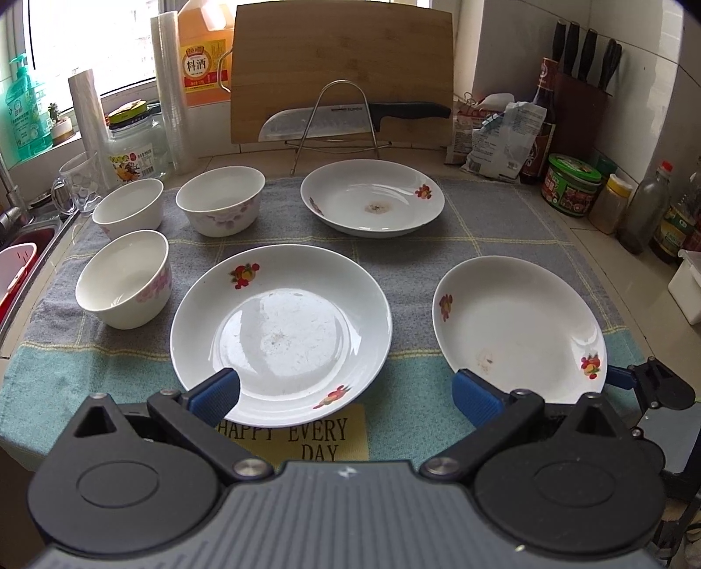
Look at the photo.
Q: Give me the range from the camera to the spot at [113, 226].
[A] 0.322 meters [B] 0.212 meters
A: A
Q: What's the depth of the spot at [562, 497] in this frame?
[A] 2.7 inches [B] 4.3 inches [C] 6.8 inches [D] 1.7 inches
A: D
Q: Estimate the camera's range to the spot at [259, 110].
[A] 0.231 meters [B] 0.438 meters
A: B
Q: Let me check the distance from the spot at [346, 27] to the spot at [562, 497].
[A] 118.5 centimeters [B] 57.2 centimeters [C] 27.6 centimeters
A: B
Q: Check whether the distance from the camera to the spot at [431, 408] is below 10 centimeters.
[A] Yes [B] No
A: B
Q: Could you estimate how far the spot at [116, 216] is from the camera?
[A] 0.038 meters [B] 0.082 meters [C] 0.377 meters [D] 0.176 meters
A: C
